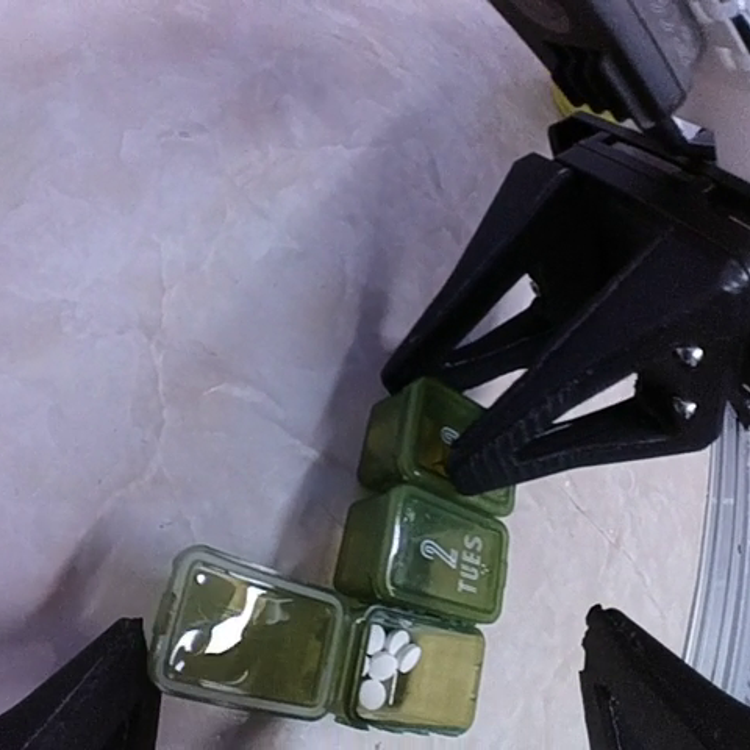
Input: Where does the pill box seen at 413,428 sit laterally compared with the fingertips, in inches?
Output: right 0.5 in
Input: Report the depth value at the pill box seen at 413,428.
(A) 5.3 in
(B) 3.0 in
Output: (A) 5.3 in
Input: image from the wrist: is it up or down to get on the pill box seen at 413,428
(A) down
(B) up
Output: (B) up
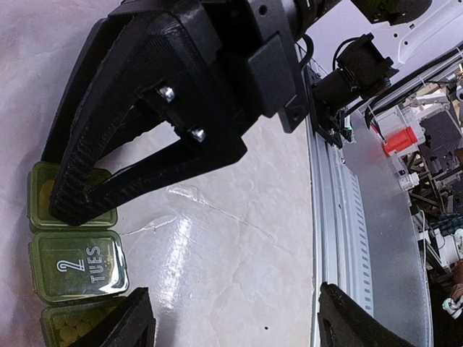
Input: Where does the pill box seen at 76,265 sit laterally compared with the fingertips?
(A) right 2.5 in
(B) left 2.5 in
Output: (B) left 2.5 in
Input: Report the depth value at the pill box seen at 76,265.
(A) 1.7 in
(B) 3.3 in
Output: (B) 3.3 in
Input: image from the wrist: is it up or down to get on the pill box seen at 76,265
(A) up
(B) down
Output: (A) up
